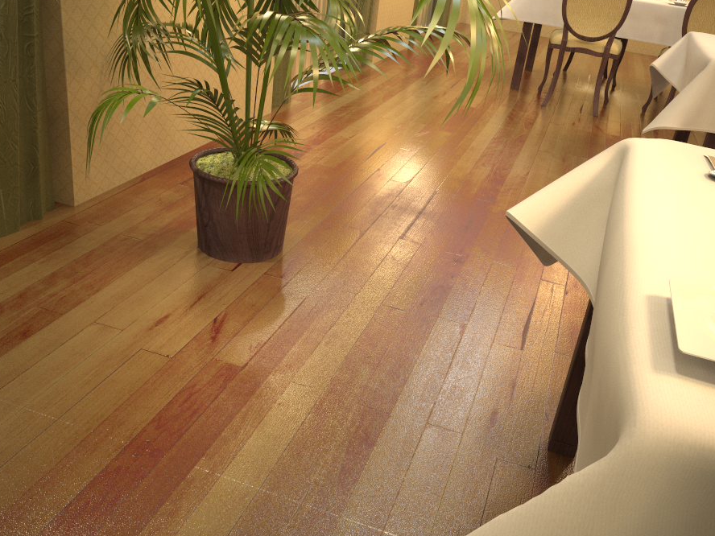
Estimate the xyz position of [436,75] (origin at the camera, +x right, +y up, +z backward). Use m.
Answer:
(0.62, 1.50, -5.52)

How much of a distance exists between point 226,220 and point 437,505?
1.17 metres

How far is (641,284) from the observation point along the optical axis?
0.79 m

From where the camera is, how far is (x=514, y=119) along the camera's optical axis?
14.9 feet

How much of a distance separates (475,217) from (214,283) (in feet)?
3.99

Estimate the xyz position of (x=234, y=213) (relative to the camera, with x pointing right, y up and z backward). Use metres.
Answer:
(-0.39, 0.17, -2.25)

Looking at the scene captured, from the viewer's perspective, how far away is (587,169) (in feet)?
4.49

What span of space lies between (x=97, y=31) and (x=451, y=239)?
1.46m

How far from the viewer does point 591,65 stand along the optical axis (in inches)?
270

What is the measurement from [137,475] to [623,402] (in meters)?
1.14

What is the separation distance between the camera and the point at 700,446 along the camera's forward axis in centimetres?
55

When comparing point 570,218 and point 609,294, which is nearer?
point 609,294

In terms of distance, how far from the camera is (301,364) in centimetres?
188

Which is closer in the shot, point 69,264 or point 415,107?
point 69,264

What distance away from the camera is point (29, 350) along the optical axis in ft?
5.92

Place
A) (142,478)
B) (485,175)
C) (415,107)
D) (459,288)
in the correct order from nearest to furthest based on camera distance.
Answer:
(142,478) < (459,288) < (485,175) < (415,107)

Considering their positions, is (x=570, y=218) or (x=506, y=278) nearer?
(x=570, y=218)

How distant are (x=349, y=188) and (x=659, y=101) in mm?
3719

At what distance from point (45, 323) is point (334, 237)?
1.05 meters

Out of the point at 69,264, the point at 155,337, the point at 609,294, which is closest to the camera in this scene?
the point at 609,294

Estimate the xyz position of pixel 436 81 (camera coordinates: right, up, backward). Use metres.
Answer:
(0.59, 1.39, -5.31)

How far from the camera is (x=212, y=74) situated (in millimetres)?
3284

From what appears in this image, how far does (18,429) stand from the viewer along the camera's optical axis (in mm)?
1552
